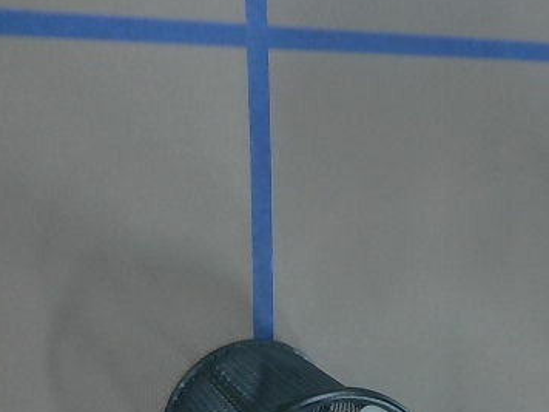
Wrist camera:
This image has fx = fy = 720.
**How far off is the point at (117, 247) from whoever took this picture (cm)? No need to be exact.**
31

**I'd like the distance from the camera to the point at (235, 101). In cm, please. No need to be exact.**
33

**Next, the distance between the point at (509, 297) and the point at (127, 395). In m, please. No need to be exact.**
0.21

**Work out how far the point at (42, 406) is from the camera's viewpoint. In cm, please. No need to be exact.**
31

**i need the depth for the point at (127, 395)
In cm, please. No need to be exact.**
32

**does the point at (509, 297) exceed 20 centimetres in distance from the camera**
Yes

